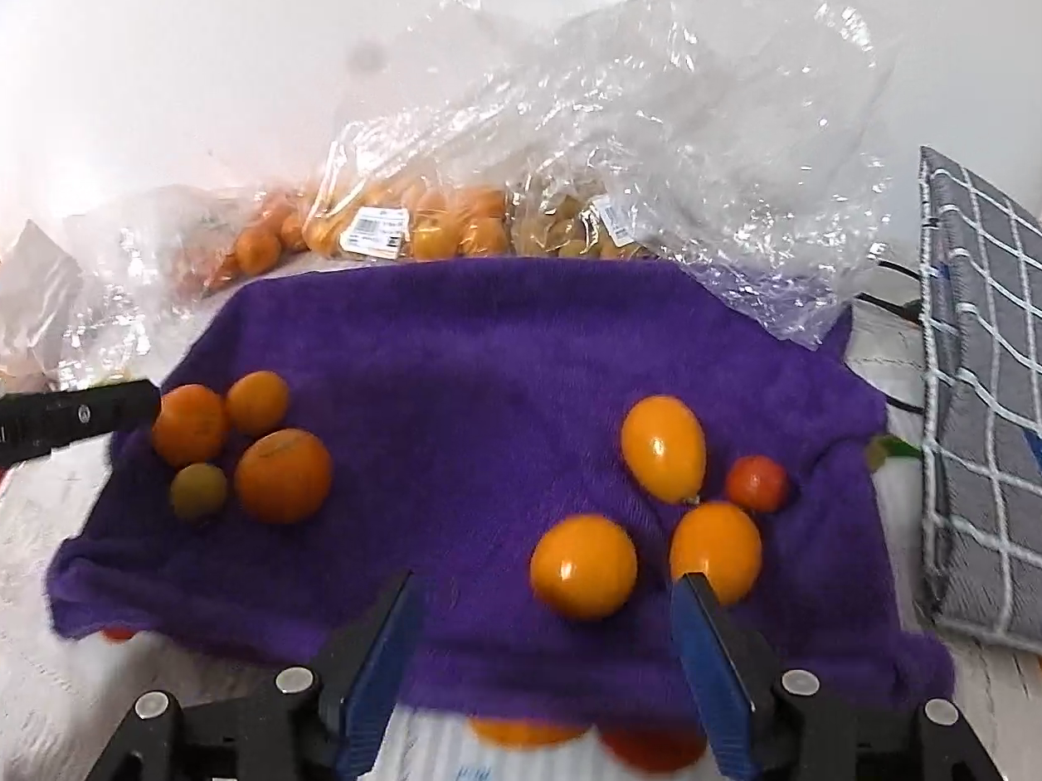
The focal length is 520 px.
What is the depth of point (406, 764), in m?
0.142
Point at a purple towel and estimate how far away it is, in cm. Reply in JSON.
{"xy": [471, 352], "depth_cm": 25.8}
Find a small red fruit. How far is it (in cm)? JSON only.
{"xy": [757, 483], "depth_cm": 17.5}
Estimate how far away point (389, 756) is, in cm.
14.4
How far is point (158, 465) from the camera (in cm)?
20.7
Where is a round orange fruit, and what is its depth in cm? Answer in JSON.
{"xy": [583, 565], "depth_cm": 15.5}
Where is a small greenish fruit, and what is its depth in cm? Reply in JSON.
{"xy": [199, 489], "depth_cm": 19.3}
